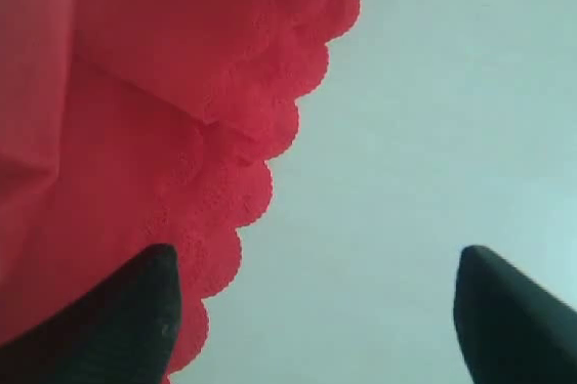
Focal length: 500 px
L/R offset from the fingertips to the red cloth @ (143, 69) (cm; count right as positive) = -8.1
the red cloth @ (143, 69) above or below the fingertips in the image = above
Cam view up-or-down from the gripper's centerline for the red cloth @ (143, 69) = up
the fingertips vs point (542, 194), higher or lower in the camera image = lower
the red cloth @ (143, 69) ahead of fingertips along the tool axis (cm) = 13.8
